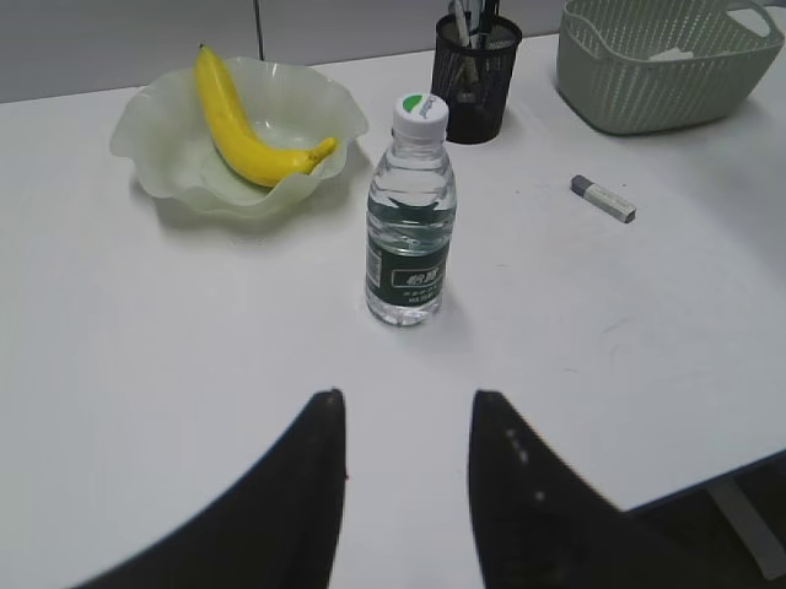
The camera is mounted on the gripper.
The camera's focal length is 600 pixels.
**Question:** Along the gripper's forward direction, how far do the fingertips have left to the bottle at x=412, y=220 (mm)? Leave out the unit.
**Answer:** 260

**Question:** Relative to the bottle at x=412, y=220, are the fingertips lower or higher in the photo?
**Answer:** Lower

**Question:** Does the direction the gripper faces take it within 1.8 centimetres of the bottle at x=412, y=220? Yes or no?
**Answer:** No

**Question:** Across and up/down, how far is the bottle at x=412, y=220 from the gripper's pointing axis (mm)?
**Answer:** right: 7, then down: 32

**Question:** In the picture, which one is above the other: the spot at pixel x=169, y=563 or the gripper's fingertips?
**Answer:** The gripper's fingertips

